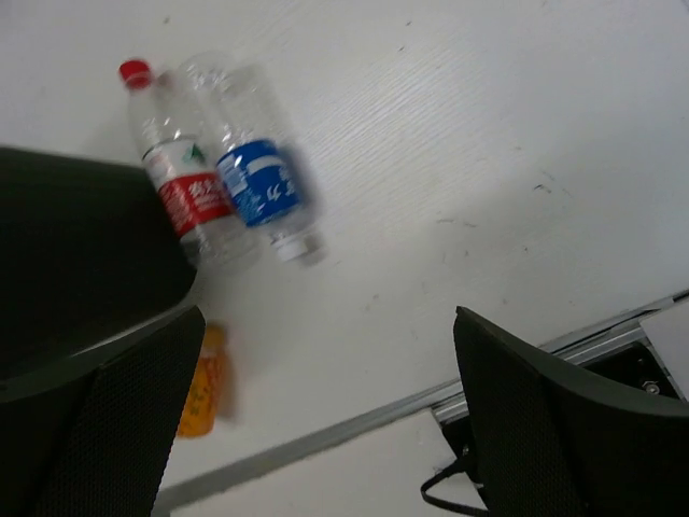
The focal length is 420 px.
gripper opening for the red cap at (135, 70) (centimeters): 3.1
